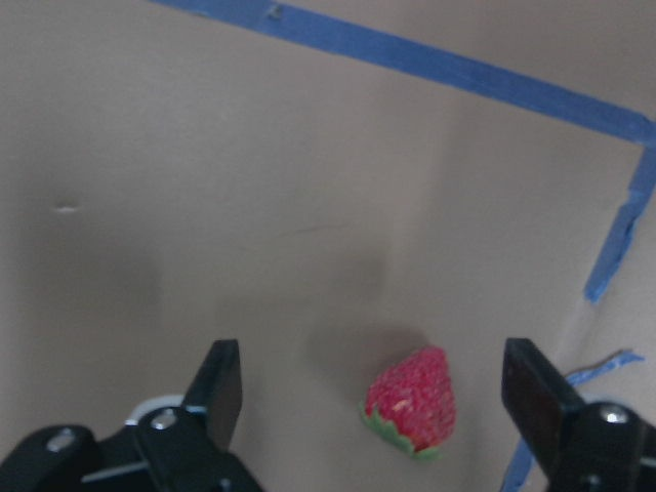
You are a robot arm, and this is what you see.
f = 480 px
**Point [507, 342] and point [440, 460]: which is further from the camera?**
point [440, 460]

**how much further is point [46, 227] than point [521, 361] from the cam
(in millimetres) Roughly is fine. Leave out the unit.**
24

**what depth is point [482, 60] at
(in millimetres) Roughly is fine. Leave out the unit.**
154

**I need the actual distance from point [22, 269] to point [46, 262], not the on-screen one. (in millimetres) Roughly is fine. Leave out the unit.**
9

